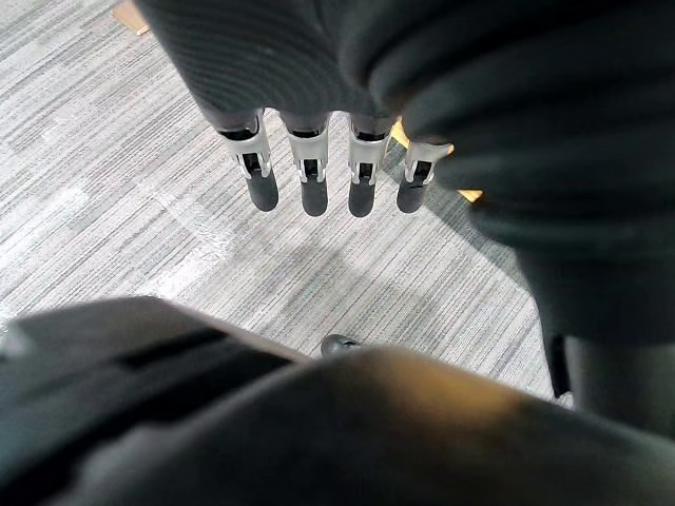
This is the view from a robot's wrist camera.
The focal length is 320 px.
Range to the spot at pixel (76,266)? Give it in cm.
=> 61.2 cm
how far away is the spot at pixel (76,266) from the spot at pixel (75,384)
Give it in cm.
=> 68.1 cm
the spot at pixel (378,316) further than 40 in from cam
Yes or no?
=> no
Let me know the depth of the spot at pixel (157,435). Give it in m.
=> 0.068 m
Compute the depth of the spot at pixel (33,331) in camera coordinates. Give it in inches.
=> 4.8 in
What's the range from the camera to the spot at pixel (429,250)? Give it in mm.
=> 651 mm
